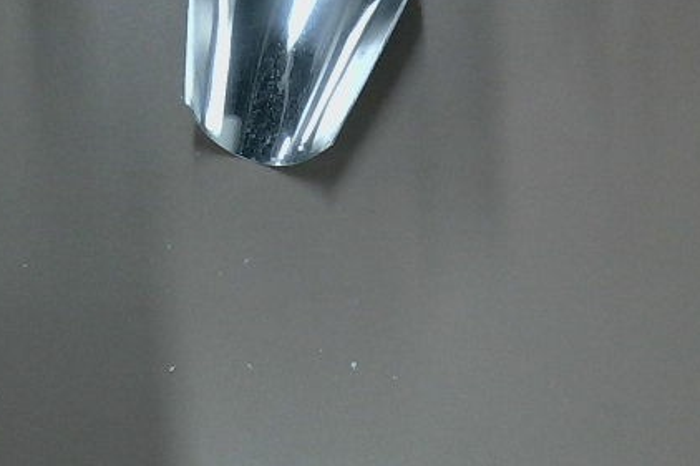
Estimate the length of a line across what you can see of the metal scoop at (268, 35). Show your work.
Physical span: about 8.5 cm
Opposite edges: (186, 32), (389, 40)
Apparent span = sqrt((389 - 186)^2 + (40 - 32)^2) = 203 px
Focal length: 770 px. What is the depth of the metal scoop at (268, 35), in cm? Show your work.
Distance = focal length * physical span / apparent span = 770 * 8.5 / 203 = 32.2 cm
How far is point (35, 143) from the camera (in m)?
0.350
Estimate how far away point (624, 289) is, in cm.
35.2
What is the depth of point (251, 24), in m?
0.326
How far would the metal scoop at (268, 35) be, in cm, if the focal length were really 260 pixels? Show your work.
Distance = focal length * physical span / apparent span = 260 * 8.5 / 203 = 10.9 cm
